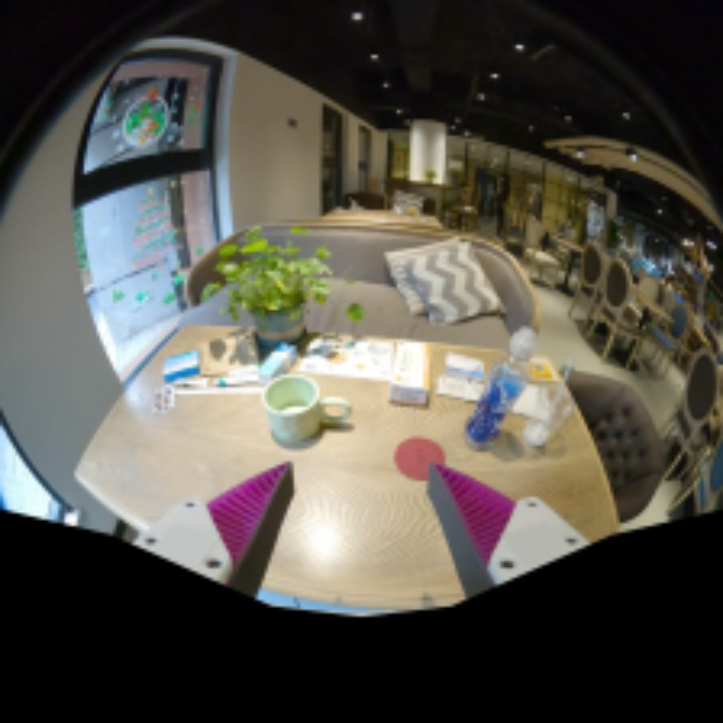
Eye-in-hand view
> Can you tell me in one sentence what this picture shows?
It shows a gripper held over a wooden table with a mug, a potted plant, a bottle and other small items, in what looks like a café.
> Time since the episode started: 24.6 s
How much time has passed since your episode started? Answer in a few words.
24.6 seconds
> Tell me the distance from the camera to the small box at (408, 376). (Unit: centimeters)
56.7 cm
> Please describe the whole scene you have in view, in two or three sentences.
A wooden table holds a pale green mug, a leafy plant in a pot, a bottle with blue on it, a flat red disc and several small boxes and packets. Behind it is a grey sofa with a zigzag-patterned cushion, next to a window on the left. Further back and to the right, a large room has more tables and chairs under a dark ceiling with small lights.
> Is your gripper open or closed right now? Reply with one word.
Open
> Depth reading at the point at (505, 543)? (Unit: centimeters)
6.9 cm
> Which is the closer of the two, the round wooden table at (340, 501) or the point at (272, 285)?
The round wooden table
